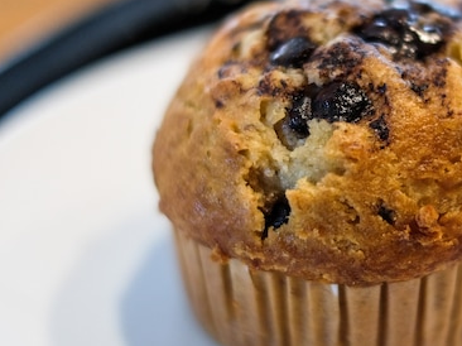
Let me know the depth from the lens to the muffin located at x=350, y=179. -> 8.3 in.
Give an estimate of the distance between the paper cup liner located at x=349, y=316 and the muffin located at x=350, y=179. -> 1.1 in.
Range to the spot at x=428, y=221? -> 8.4 in.
